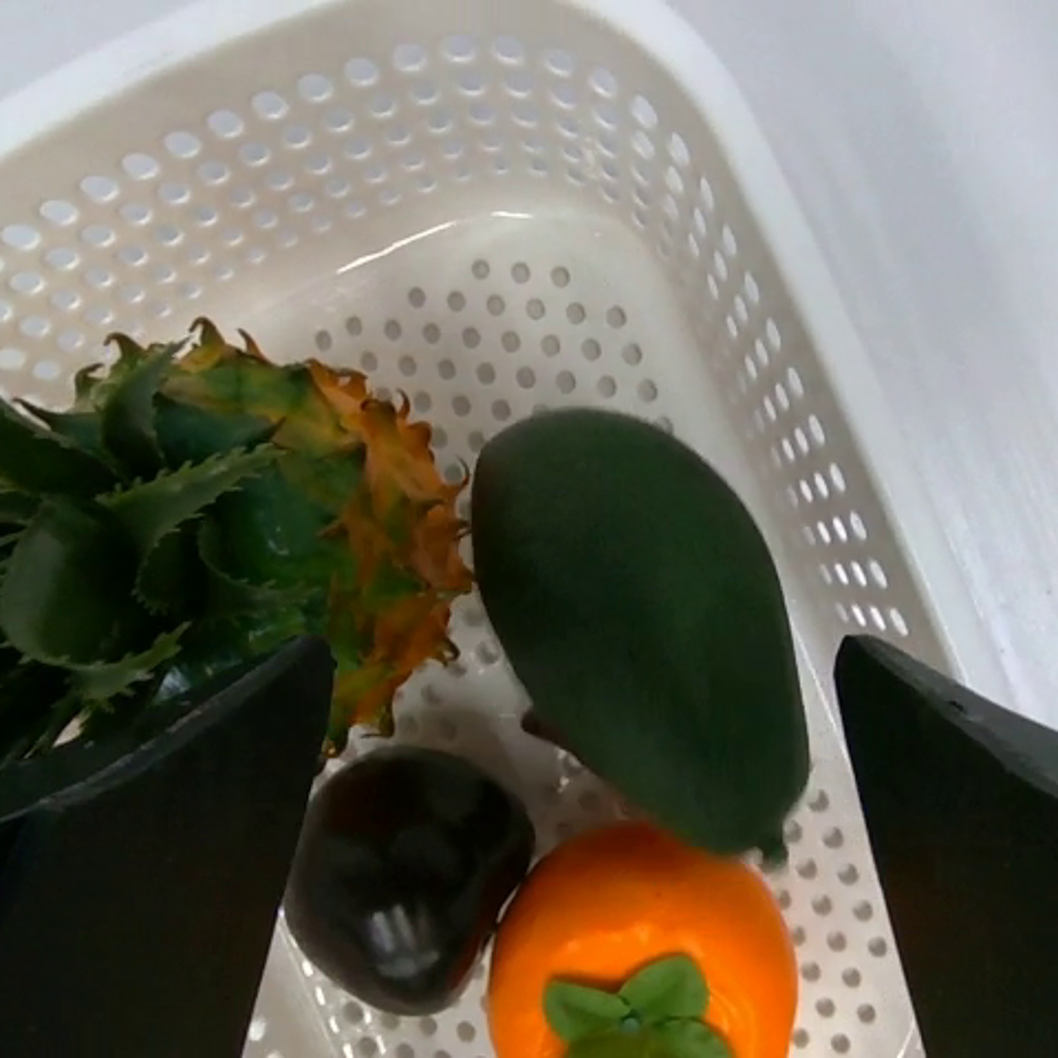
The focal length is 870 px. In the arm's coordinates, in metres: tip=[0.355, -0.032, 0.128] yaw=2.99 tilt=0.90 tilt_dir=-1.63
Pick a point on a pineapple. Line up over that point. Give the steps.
Pineapple: at (54, 594)
Spot straight below the gripper: (626, 611)
Gap right in the picture ~ -0.065 m
Gap up in the picture ~ 0.010 m
Picture right, in the arm's axes = (cos(yaw), sin(yaw)) = (cos(2.99), sin(2.99)) = (-0.989, 0.151)
Picture up, in the arm's axes = (-sin(yaw), cos(yaw)) = (-0.151, -0.989)
Move = gap right * picture right + gap up * picture up = -0.065 * (-0.989, 0.151) + 0.010 * (-0.151, -0.989) = (0.063, -0.020) m
New position = tip + move = (0.355, -0.032) + (0.063, -0.020) = (0.418, -0.052) m
Distance to move = sqrt(0.063**2 + (-0.020)**2) = 0.066 m
Already lined up (within 0.02 m)? 0.066 >= 0.02, so no
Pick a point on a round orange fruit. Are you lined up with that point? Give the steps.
Round orange fruit: at (627, 898)
Spot straight below the gripper: (626, 611)
Gap right in the picture ~ 0.005 m
Gap up in the picture ~ -0.065 m
Picture right, in the arm's axes = (cos(yaw), sin(yaw)) = (cos(2.99), sin(2.99)) = (-0.989, 0.151)
Picture up, in the arm's axes = (-sin(yaw), cos(yaw)) = (-0.151, -0.989)
Move = gap right * picture right + gap up * picture up = 0.005 * (-0.989, 0.151) + (-0.065) * (-0.151, -0.989) = (0.005, 0.065) m
New position = tip + move = (0.355, -0.032) + (0.005, 0.065) = (0.360, 0.033) m
Distance to move = sqrt(0.005**2 + 0.065**2) = 0.065 m
Lined up (within 0.02 m)? 0.065 >= 0.02, so no
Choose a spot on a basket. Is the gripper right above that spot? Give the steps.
Basket: at (512, 208)
Spot straight below the gripper: (626, 611)
Gap right in the picture ~ -0.034 m
Gap up in the picture ~ 0.118 m
Picture right, in the arm's axes = (cos(yaw), sin(yaw)) = (cos(2.99), sin(2.99)) = (-0.989, 0.151)
Picture up, in the arm's axes = (-sin(yaw), cos(yaw)) = (-0.151, -0.989)
Move = gap right * picture right + gap up * picture up = -0.034 * (-0.989, 0.151) + 0.118 * (-0.151, -0.989) = (0.016, -0.122) m
New position = tip + move = (0.355, -0.032) + (0.016, -0.122) = (0.371, -0.154) m
Distance to move = sqrt(0.016**2 + (-0.122)**2) = 0.123 m
Lined up (within 0.02 m)? 0.123 >= 0.02, so no
